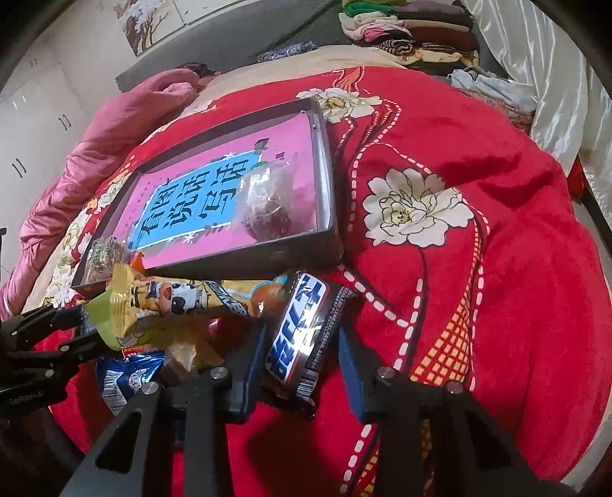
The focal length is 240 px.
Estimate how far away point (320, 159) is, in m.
0.19
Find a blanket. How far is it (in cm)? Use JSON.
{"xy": [474, 270], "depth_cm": 10.6}
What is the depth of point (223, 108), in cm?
42.8
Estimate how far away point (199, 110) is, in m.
0.48
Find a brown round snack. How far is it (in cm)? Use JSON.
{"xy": [268, 221], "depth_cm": 13.2}
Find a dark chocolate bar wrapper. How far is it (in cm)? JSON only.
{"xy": [305, 330], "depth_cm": 10.6}
